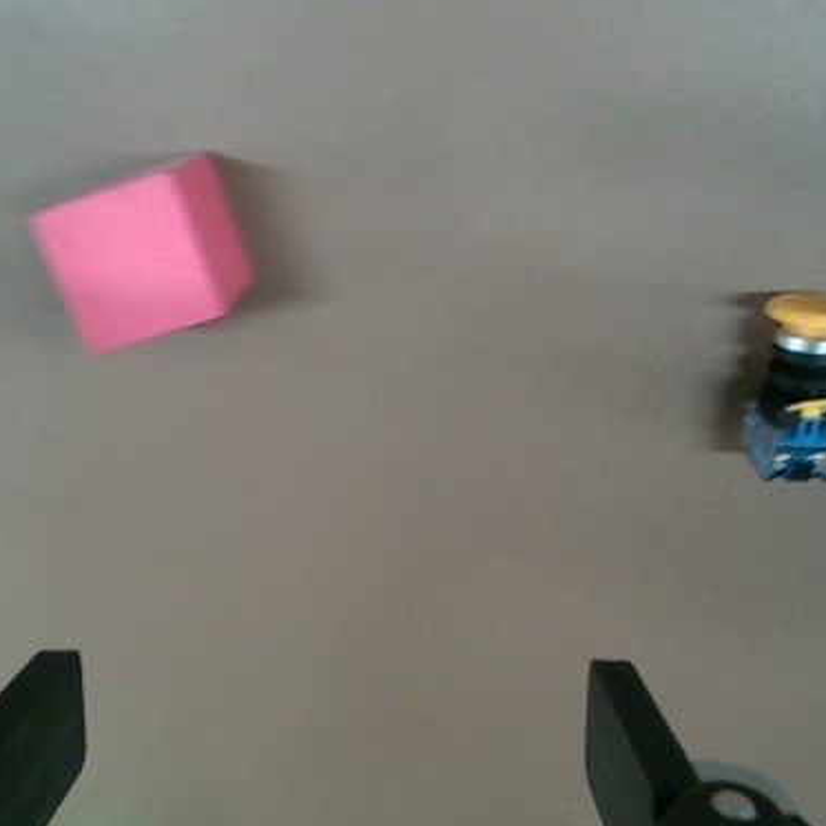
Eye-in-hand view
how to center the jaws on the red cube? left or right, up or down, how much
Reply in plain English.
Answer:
In the plane at right angles to the fingers, the tool must move to align with the red cube by 8.5 centimeters left and 9.8 centimeters up.
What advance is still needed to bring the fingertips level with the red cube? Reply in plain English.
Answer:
The approach-axis offset between the TCP and the red cube is 17.4 centimeters.
